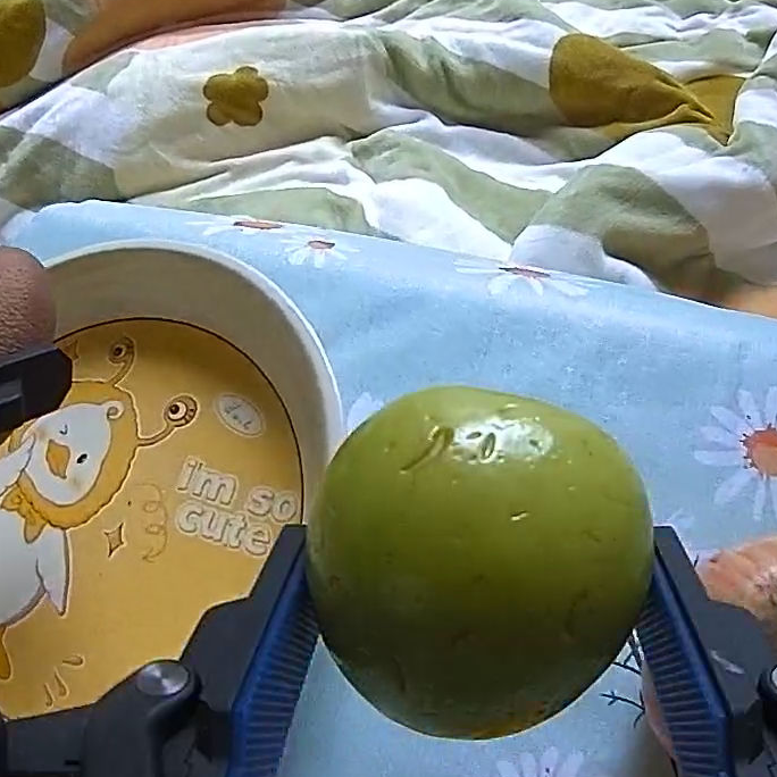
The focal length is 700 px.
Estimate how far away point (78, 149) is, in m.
0.573
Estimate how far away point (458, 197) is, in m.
0.536
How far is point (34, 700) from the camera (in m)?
0.178
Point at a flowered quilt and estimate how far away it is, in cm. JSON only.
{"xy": [518, 61], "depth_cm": 59.2}
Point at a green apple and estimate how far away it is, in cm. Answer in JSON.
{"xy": [481, 533], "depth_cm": 8.7}
